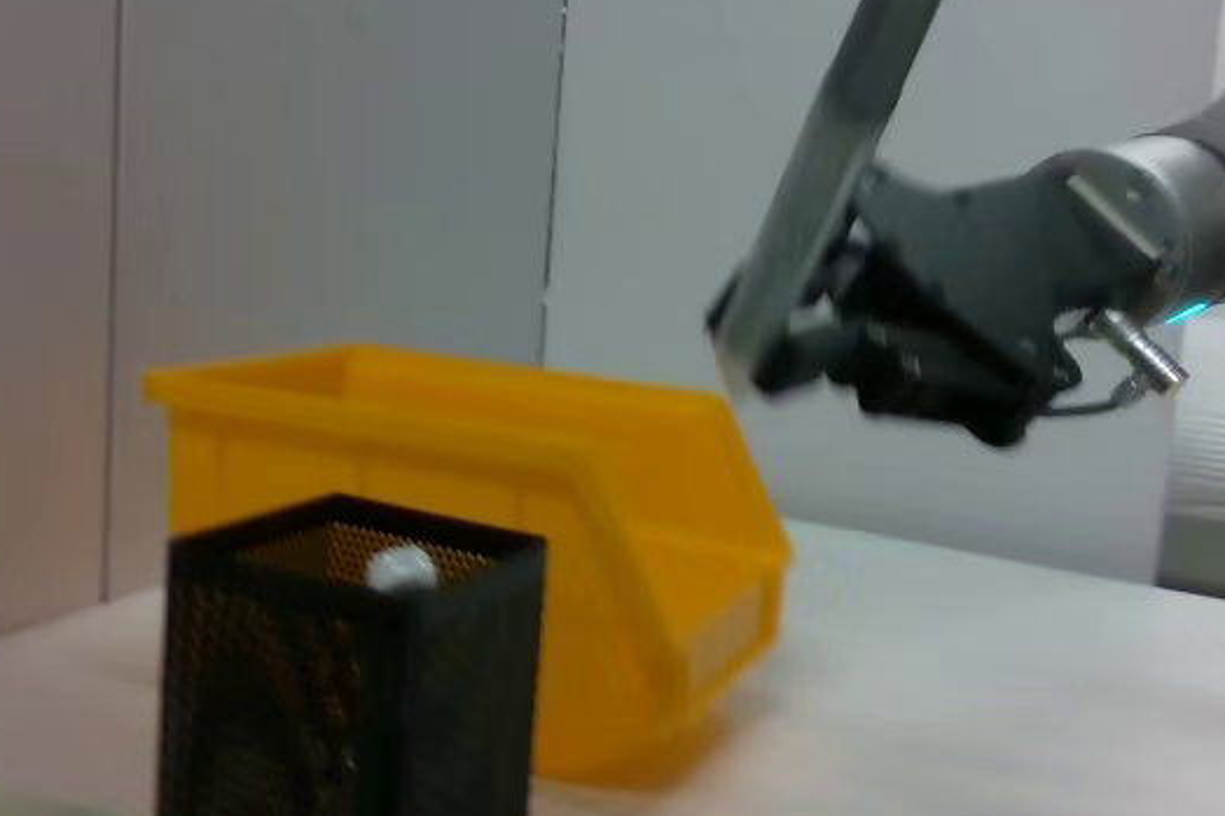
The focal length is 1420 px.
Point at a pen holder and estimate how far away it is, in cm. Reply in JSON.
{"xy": [349, 723], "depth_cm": 33.0}
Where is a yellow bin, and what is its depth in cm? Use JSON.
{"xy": [637, 478], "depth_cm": 59.3}
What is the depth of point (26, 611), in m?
0.61
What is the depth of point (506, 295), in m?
0.94
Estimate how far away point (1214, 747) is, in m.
0.57
